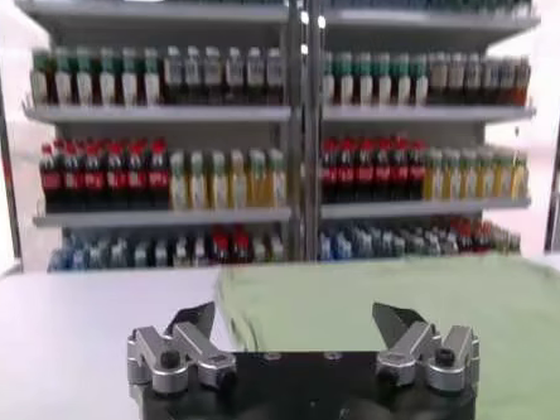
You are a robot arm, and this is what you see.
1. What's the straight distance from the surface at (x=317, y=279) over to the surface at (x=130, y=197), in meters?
1.01 m
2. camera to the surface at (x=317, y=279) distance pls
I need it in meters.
0.65 m
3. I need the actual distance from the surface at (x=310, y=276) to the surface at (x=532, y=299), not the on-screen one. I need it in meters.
0.31 m
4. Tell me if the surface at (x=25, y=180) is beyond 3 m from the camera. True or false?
False
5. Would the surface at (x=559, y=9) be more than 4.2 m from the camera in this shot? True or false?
False
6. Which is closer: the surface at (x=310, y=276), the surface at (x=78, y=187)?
The surface at (x=310, y=276)
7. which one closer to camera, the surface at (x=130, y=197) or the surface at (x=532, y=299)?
The surface at (x=532, y=299)
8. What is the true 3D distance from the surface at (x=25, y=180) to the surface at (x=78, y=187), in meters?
0.21 m
